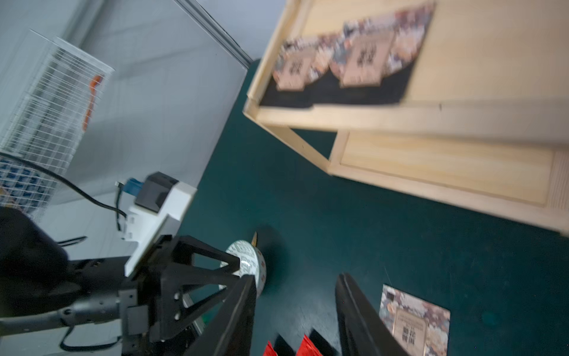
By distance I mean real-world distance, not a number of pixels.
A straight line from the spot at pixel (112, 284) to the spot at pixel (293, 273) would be 27.8 cm long.
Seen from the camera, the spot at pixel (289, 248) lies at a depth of 41.3 cm.
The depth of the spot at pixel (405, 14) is 17.6 cm.
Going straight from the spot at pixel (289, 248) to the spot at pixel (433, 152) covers 30.0 cm.
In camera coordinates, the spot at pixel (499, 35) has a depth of 13.0 cm.
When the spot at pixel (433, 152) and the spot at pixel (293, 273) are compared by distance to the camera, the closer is the spot at pixel (433, 152).
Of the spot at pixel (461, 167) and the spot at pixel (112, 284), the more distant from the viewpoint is the spot at pixel (461, 167).
